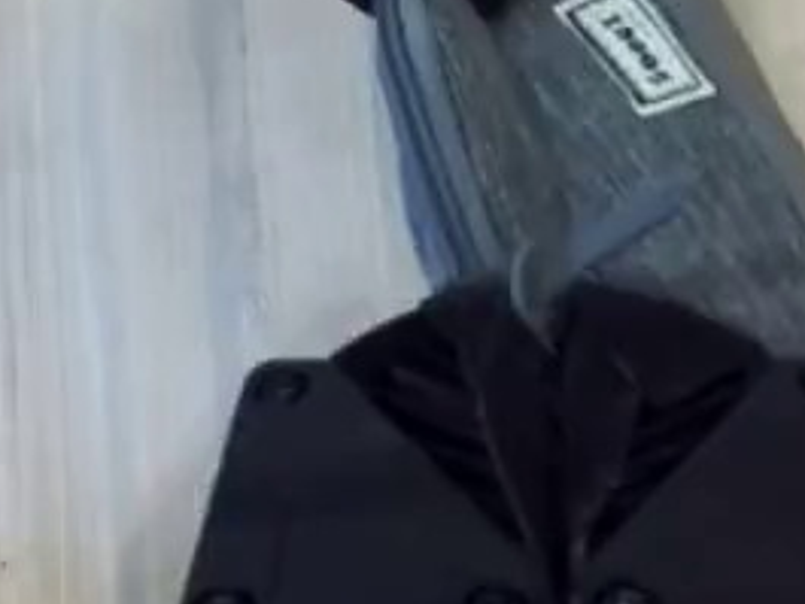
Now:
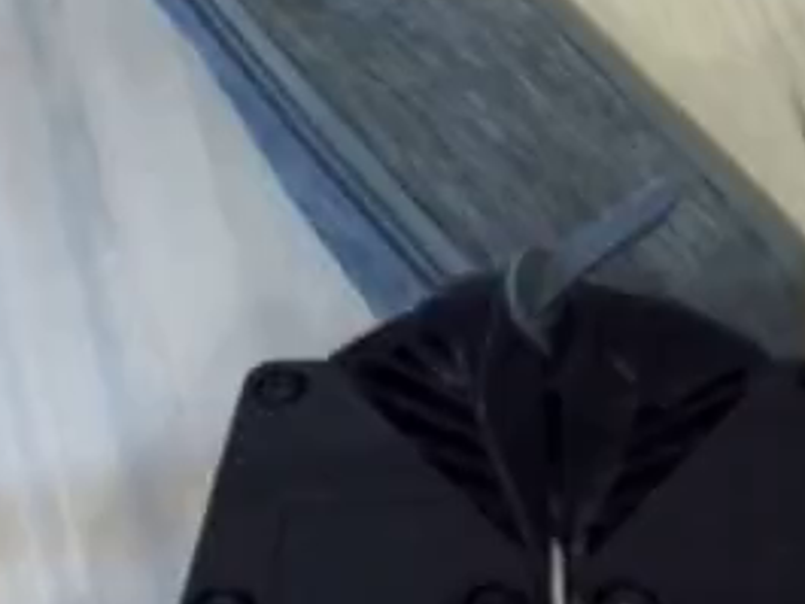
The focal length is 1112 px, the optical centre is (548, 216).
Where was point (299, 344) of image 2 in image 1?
hidden
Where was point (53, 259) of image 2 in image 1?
[187, 325]
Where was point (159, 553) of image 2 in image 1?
out of view
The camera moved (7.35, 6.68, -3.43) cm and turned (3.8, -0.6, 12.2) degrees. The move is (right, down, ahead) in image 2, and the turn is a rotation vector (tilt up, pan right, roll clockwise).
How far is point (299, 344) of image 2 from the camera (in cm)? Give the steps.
In image 1: hidden, so can't triangulate
Depth by eye ≈ 33.8 cm
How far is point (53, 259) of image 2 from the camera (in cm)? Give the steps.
In image 1: (187, 325)
Lens distortion: small
With the camera's turn undone = (187, 325) rotated by (-3.8, 0.6, -12.2) degrees = (235, 473)
Disparity in y = 473 - 259 = 214 px
Pixels from centre = 473 - 216 = 257 px
Depth = (focal length × move down - pixels from centre × move ahead) / disparity = (1112 × 6.68 - 257 × (-3.43)) / 214 = (7428.16 - (-881.51)) / 214 = 8309.67 / 214 = 38.8 cm
